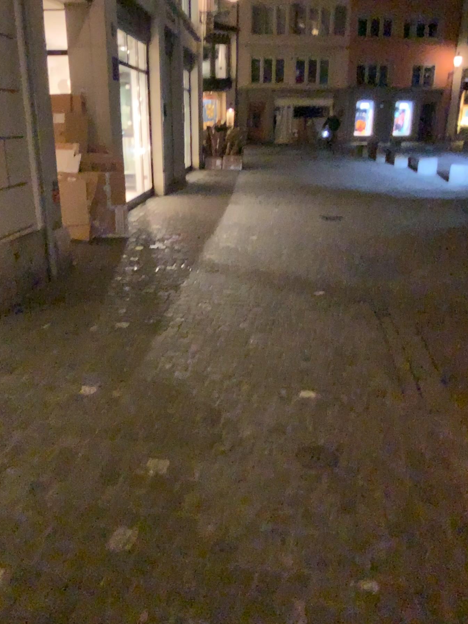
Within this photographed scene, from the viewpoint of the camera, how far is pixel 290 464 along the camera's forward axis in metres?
2.35

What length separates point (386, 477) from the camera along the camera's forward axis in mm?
2283

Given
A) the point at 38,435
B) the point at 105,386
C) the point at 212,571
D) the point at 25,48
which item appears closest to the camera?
the point at 212,571

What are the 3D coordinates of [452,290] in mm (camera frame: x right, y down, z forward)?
(1925, -193, 4839)

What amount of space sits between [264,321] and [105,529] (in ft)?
7.68

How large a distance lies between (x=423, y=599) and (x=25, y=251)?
3778 mm

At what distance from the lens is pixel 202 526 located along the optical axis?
1975 millimetres

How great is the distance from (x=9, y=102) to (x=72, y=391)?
2430 millimetres

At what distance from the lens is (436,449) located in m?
2.51

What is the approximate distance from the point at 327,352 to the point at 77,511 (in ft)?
6.56

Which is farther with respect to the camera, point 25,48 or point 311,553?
point 25,48

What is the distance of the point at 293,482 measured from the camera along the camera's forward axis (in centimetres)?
223

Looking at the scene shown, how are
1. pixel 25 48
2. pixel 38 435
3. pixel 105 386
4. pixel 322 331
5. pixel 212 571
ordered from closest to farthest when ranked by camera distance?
1. pixel 212 571
2. pixel 38 435
3. pixel 105 386
4. pixel 322 331
5. pixel 25 48

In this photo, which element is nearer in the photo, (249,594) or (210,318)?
(249,594)

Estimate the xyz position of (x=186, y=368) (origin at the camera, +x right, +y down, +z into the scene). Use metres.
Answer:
(-0.28, 0.33, 3.27)

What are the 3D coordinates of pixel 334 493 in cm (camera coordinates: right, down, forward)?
(40, 71, 217)

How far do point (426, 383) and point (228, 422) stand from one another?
1.24 meters

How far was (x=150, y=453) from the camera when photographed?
2.39 metres

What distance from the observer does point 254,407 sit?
2.83m

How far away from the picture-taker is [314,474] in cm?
229

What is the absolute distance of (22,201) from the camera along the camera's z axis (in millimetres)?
4331

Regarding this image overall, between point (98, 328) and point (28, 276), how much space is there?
3.46 feet

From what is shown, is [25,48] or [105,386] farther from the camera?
[25,48]
